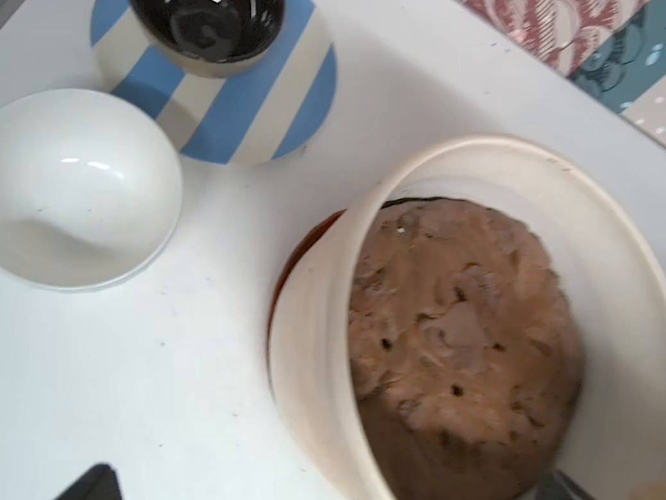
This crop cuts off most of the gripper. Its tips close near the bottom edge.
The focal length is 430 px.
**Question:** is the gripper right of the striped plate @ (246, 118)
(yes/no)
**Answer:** Yes.

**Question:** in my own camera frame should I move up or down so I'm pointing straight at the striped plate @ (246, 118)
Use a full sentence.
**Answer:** For pointing at the striped plate @ (246, 118), the required shift in the wrist image is up.

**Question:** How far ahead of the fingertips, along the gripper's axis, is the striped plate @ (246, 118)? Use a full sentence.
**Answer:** Along the gripper's pointing direction, the striped plate @ (246, 118) lies ahead of the fingertips by 12.0 in.

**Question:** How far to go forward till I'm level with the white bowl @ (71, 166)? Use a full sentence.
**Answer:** The gripper's remaining advance to be level with the white bowl @ (71, 166) is 8.8 in.

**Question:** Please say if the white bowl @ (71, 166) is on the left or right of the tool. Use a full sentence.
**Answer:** In this image, the white bowl @ (71, 166) sits on the gripper's left.

